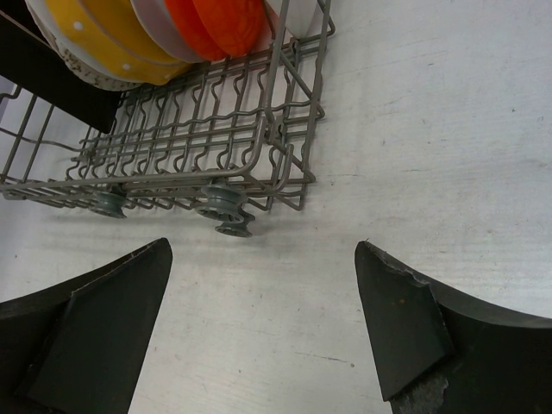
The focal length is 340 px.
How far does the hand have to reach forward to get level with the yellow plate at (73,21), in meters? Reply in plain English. The axial distance from the jaws to the yellow plate at (73,21) is 0.212 meters.
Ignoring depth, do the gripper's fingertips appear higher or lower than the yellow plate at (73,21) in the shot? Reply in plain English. In the shot, the gripper's fingertips appear lower than the yellow plate at (73,21).
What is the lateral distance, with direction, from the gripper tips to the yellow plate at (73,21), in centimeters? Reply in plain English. To be in line with the yellow plate at (73,21), the fingertips should slide 16.2 centimeters left.
